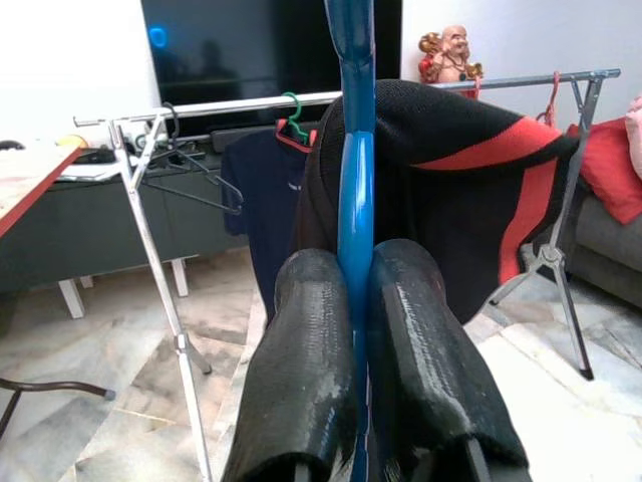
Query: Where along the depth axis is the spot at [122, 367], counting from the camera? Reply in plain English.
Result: The camera's distance to the spot at [122, 367] comes out to 1231 millimeters.
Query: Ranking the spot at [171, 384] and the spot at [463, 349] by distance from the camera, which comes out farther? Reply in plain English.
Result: Measured from the camera, the farther of the spot at [171, 384] and the spot at [463, 349] is the spot at [171, 384].
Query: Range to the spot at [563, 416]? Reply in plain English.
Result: The z-distance from the camera to the spot at [563, 416] is 1026 millimeters.
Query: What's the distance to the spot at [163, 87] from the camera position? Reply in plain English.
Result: In camera coordinates, the spot at [163, 87] has a depth of 1437 millimeters.
